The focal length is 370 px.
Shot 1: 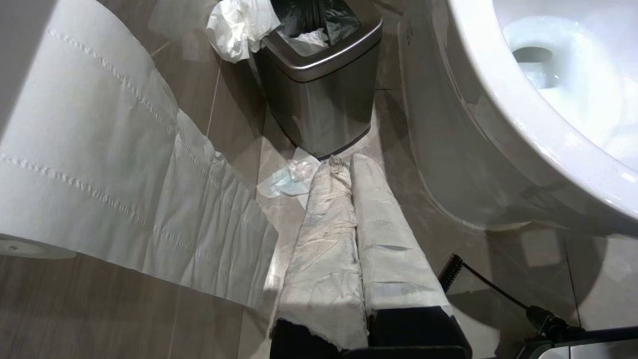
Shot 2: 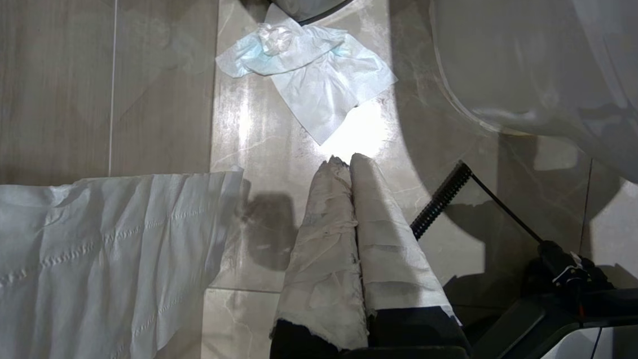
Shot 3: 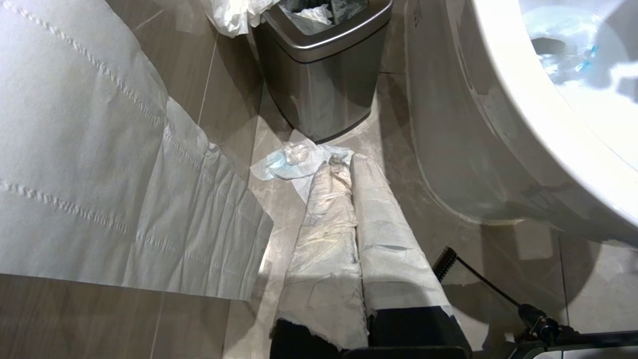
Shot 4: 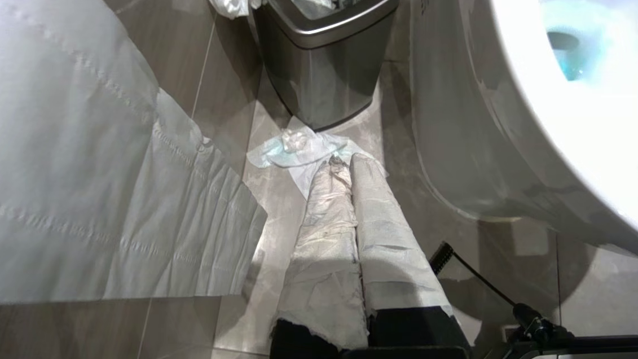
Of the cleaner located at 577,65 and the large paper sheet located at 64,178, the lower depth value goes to the large paper sheet.
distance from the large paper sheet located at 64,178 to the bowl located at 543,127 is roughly 328 mm
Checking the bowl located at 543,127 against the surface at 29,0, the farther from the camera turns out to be the bowl located at 543,127.
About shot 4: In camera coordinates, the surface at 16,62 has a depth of 99 mm.
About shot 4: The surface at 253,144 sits 759 mm from the camera.
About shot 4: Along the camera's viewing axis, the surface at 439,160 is 666 mm out.
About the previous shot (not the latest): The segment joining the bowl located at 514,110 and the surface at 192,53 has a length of 391 mm.
